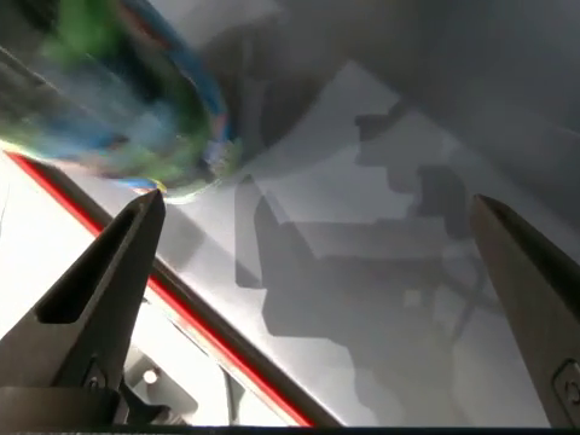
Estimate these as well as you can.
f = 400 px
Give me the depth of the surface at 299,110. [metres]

0.219 metres

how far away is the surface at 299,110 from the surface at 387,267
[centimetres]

9.9 centimetres

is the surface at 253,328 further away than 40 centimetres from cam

No

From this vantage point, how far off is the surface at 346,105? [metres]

0.219 metres

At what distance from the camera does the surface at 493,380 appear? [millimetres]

202 millimetres

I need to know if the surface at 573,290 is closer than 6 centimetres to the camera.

No

